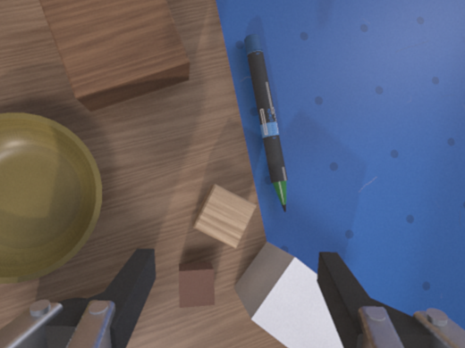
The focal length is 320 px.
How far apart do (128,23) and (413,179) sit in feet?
0.672

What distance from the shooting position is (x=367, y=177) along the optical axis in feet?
0.712

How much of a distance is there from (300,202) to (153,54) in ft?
0.409

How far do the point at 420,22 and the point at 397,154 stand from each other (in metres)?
0.100

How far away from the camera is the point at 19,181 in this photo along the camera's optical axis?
180 millimetres

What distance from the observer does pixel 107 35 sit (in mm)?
166

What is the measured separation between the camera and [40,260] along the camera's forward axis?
0.171 m

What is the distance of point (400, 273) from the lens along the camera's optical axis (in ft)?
0.711

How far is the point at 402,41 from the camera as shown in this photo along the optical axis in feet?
0.747

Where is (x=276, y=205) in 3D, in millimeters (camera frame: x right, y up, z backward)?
(28, -20, -206)

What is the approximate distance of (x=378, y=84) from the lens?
223 millimetres

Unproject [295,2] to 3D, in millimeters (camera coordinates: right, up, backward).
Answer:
(43, 117, -217)

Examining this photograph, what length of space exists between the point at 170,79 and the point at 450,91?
0.198 metres

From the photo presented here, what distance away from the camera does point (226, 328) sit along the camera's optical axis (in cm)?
19.7
